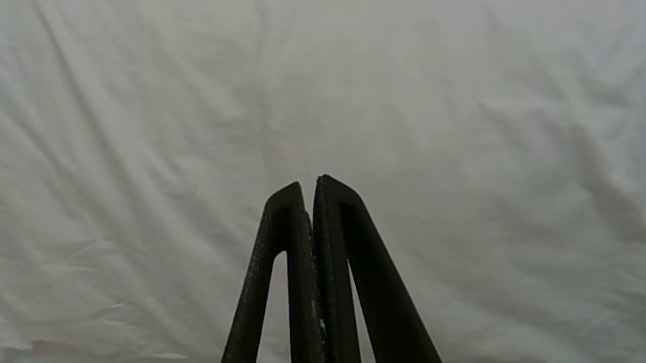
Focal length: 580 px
[request] please estimate depth for the surface at (609, 5)
Answer in centimeters. Tell me briefly.
[reply] That's 48.6 cm.
[request] Quick one: depth of the surface at (176, 303), in centimeters? Tell me briefly.
[reply] It's about 51.4 cm away.
[request] How far away does the surface at (343, 145) sit from the point where this was shot, in centimeters? Tell me briefly.
[reply] Somewhere near 47.5 cm.
[request] Where along the depth axis is the surface at (84, 354), counting from the camera, in centimeters? Tell me briefly.
[reply] About 54.6 cm.
[request] Guess how far the surface at (399, 242) is from the lens. Answer in centimeters. Tell me briefly.
[reply] It's about 49.1 cm away.
[request] The surface at (100, 212) is how far from the camera, in centimeters? Tell me briefly.
[reply] The surface at (100, 212) sits about 48.4 cm away.
[request] Estimate depth: the surface at (478, 26). Answer in centimeters. Tell me briefly.
[reply] It's roughly 47.7 cm from the lens.
